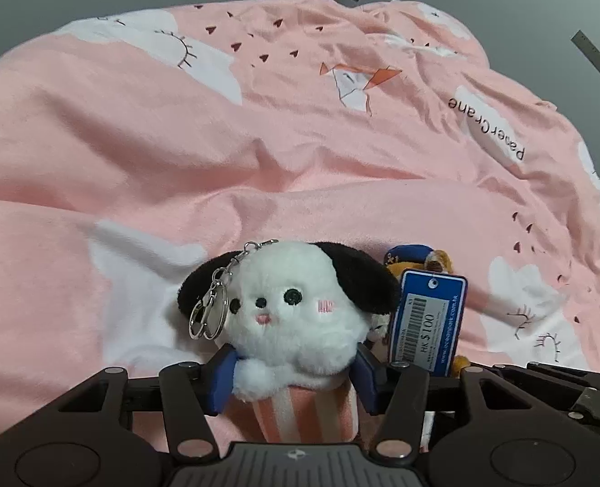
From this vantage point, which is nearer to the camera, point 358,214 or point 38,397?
point 38,397

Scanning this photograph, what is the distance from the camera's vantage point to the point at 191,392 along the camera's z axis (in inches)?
3.20

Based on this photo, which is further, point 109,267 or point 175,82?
point 175,82

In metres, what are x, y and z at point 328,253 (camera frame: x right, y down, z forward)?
(0.013, 0.004, 0.154)

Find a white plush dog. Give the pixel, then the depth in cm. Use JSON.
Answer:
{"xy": [294, 315], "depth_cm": 13.7}

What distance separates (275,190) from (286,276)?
0.133 m

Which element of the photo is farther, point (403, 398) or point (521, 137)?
point (521, 137)

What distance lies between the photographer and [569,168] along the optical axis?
0.487 m

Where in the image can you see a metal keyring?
(207, 315)

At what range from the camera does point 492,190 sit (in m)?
0.402

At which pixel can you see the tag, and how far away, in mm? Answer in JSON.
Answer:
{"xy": [427, 324], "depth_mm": 166}

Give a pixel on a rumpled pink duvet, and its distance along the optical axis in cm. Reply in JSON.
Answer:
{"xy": [113, 171], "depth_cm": 17.9}

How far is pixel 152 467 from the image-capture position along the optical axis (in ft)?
0.159

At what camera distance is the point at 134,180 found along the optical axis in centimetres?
19.2

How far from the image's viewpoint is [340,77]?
0.404 meters

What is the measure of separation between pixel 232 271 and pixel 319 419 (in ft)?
0.248

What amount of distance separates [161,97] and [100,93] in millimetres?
46

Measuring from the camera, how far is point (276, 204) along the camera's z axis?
0.240m

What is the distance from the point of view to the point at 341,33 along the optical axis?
417mm

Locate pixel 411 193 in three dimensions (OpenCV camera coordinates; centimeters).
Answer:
(10.3, -4.7, 29.9)

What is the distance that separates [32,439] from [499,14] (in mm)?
2072
